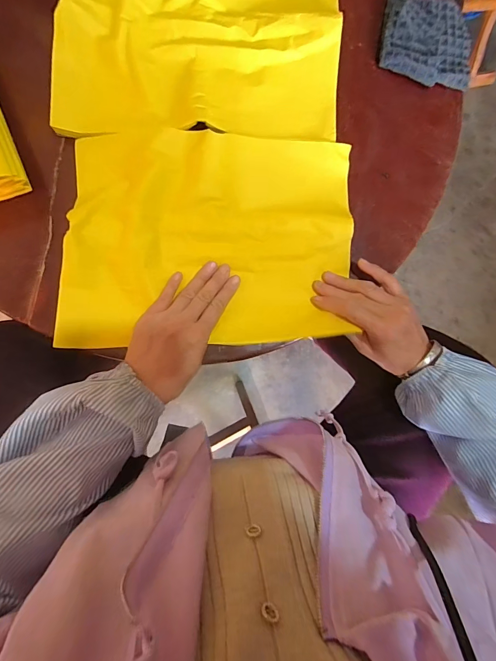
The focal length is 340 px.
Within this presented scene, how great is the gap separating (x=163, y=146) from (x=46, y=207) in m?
0.160

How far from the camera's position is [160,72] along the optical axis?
15.12 inches

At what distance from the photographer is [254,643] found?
0.189 meters

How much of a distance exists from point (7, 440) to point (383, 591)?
316 millimetres

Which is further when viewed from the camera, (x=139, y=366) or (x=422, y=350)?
(x=422, y=350)

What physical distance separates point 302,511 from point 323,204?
33.4 cm

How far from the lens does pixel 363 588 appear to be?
0.215 metres

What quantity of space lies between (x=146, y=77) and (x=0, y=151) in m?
0.188

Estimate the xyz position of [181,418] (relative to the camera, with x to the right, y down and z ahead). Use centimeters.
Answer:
(-17.3, 22.3, 87.5)

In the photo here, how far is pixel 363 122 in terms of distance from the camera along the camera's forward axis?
42.4 centimetres

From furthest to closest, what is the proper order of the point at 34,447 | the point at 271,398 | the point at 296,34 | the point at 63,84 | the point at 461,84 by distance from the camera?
the point at 271,398 → the point at 461,84 → the point at 296,34 → the point at 63,84 → the point at 34,447

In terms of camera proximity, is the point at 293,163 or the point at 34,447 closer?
the point at 34,447

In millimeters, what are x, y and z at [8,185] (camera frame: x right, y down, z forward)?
(-267, -162, 355)

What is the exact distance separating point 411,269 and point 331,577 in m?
0.902

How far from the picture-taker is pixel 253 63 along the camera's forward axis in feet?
1.330

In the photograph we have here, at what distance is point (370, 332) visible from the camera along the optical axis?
390 millimetres

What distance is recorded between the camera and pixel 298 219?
0.412m

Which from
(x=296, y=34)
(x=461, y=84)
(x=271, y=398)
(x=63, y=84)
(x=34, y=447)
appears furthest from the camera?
(x=271, y=398)

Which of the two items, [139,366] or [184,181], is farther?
[184,181]

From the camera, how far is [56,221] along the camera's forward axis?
39.4 centimetres

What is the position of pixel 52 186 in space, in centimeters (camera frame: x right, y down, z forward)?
(-24.0, -17.8, 39.4)

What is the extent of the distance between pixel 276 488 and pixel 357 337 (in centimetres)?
21.9

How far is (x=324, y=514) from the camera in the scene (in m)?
0.252
